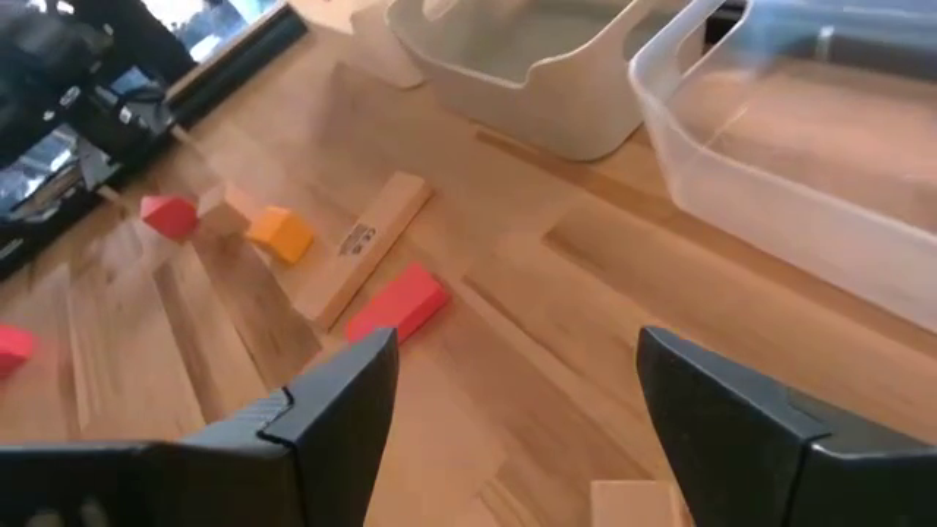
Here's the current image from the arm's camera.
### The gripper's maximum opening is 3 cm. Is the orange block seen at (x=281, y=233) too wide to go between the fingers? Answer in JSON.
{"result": true}

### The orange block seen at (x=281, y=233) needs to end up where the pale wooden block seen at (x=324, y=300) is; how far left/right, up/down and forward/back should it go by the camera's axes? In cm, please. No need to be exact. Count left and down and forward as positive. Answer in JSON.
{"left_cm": -4, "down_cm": 5, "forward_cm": -3}

